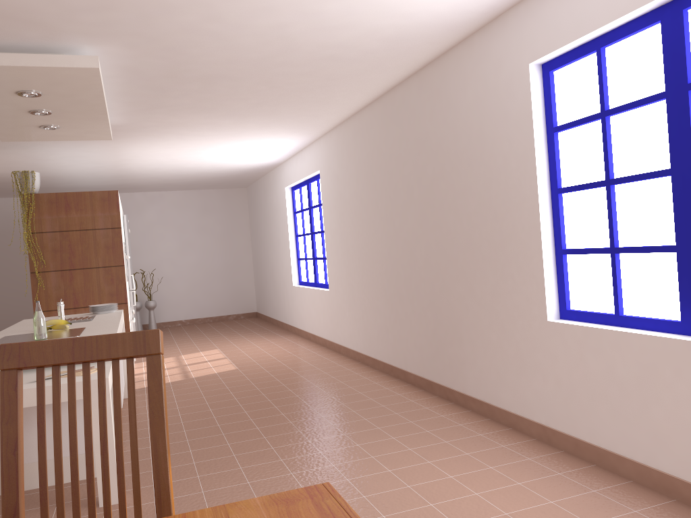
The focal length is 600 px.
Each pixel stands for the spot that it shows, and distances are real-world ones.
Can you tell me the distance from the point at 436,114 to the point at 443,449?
2.33 meters

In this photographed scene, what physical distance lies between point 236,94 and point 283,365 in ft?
9.64

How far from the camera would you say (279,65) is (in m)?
4.12

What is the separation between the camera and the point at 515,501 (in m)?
2.71

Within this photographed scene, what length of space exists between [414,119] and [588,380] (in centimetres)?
244

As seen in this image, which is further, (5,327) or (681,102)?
(5,327)

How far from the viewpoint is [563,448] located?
3289mm

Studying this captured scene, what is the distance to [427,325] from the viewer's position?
4.74 metres

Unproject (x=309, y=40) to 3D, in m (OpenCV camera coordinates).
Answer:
(-0.22, -1.35, 3.69)

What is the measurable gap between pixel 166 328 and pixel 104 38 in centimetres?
810

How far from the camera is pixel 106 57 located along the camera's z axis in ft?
12.2

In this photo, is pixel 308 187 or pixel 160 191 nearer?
pixel 308 187

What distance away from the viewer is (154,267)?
10941 millimetres

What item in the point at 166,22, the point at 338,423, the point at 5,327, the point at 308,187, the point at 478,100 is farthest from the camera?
the point at 5,327

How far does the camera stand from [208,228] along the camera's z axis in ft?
37.0

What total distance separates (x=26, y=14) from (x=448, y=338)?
10.9 ft

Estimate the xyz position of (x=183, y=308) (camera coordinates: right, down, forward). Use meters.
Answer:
(-3.01, 0.92, 11.10)

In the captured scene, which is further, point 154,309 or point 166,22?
point 154,309

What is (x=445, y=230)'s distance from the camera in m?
4.35

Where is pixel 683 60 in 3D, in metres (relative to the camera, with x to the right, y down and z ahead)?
(1.42, -0.83, 2.51)

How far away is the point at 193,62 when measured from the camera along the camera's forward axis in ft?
12.9

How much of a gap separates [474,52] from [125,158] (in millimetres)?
4961

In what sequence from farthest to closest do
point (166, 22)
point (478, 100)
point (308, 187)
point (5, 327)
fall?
1. point (5, 327)
2. point (308, 187)
3. point (478, 100)
4. point (166, 22)
